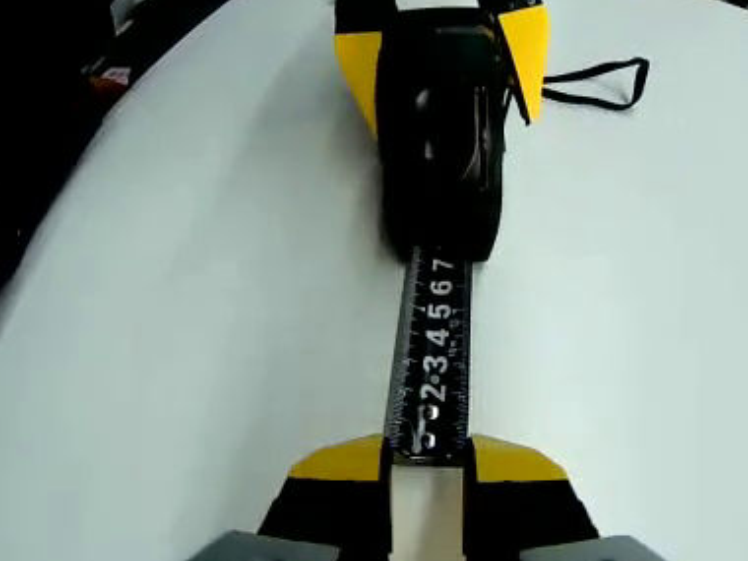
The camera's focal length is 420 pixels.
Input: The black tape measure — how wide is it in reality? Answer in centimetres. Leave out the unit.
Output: 2.4
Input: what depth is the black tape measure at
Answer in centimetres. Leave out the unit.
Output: 12.2
